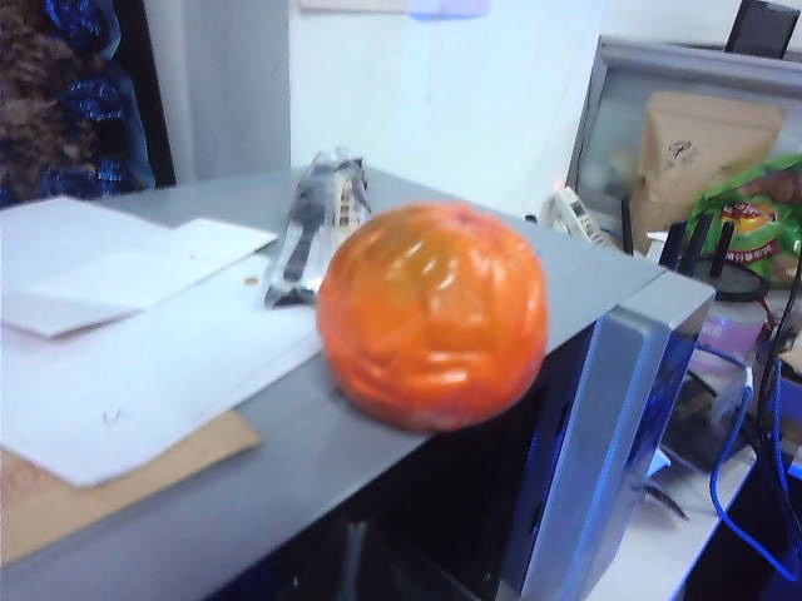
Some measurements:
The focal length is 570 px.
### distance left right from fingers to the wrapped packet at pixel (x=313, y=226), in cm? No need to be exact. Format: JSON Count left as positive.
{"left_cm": 5}

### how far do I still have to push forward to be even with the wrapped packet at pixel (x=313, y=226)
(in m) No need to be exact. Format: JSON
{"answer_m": 0.25}

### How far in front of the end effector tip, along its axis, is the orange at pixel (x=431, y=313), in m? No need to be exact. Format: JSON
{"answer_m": 0.07}

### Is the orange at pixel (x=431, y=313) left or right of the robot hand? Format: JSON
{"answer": "right"}

